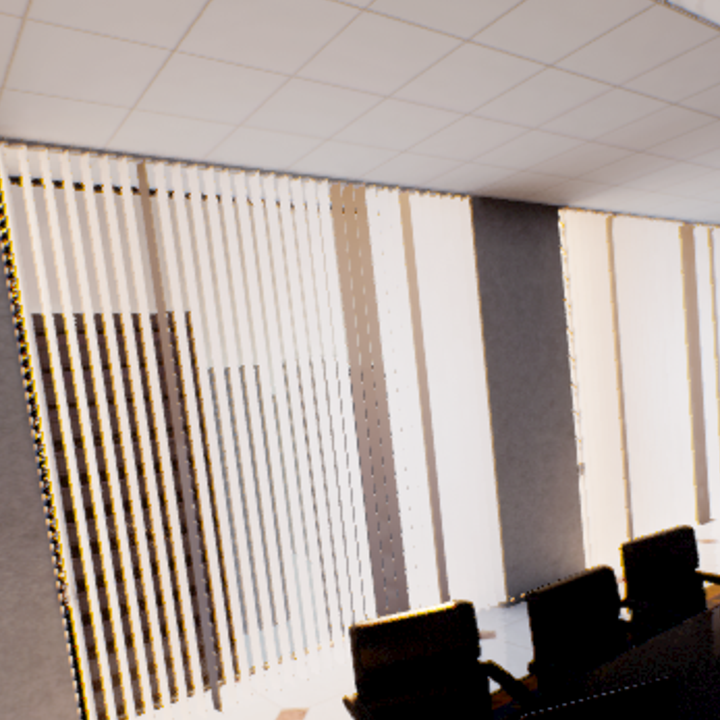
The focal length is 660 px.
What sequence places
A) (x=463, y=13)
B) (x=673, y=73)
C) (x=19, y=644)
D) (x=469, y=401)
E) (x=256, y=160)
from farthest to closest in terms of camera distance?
(x=469, y=401), (x=256, y=160), (x=673, y=73), (x=19, y=644), (x=463, y=13)

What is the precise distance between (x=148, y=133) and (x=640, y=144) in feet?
9.36

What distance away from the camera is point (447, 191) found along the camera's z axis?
15.7 ft

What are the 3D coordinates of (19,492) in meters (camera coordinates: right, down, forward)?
(-1.57, 0.63, 3.00)

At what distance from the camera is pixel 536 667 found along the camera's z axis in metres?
2.28

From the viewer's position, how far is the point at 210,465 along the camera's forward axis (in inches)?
2475

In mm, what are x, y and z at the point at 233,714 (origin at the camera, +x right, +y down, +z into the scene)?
(-711, 1997, 3432)

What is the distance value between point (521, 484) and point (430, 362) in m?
1.17

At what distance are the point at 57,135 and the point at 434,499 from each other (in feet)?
11.3

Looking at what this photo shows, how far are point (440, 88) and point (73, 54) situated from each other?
1.52 metres

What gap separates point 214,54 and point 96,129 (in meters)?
0.82

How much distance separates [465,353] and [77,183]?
2.75 meters

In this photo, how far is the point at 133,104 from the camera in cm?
304

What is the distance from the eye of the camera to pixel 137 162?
359 centimetres

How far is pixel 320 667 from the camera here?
13.1 feet

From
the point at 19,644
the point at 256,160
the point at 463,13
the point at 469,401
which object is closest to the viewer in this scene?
the point at 463,13

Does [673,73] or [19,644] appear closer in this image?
[19,644]

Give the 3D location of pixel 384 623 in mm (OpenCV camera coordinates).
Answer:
(89, 948, 2237)

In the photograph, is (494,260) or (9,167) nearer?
(9,167)

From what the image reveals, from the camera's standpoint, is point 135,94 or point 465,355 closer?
point 135,94

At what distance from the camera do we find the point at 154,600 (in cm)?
5784

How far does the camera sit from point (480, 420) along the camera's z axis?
16.1 feet

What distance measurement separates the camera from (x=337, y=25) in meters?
2.64
